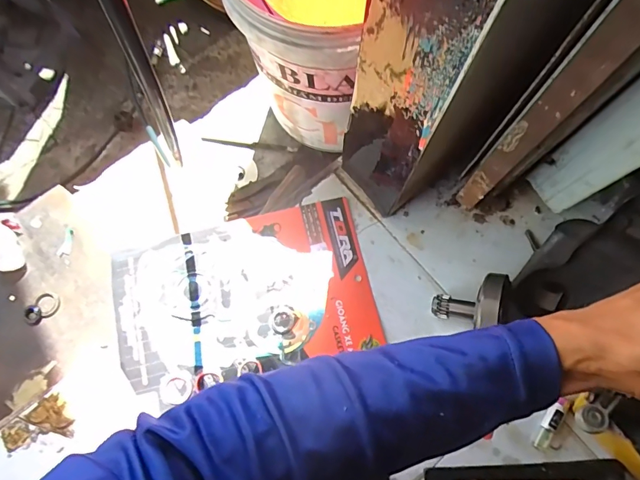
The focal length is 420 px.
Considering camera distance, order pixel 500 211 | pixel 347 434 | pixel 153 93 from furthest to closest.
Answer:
pixel 500 211 → pixel 153 93 → pixel 347 434

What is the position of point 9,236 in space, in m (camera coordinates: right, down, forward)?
(-0.530, -0.007, 0.723)

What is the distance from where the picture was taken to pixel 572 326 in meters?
0.23

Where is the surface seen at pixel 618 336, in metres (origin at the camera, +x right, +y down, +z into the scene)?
(0.150, 0.049, 0.213)

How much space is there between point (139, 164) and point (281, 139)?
0.28 meters

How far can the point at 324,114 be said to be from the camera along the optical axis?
0.66 m

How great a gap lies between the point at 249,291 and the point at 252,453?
0.40 meters

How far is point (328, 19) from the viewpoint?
0.55 metres

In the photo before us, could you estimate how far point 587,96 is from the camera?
331mm

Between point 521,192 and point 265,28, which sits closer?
point 265,28

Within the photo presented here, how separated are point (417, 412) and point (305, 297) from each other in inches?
15.36

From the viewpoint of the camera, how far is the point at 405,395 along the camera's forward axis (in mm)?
225

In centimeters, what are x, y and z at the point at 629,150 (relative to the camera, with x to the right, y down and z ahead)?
(33.3, -9.6, 45.5)

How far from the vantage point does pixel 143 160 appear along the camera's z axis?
812 mm

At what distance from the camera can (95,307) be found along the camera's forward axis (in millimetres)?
698

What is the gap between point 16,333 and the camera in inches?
28.05

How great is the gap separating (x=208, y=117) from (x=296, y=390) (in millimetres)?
749

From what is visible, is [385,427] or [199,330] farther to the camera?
[199,330]

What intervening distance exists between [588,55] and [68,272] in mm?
757

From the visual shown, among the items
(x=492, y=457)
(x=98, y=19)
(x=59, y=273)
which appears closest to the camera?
(x=492, y=457)

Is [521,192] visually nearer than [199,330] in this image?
No

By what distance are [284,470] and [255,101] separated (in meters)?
0.77

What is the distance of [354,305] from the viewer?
23.75 inches
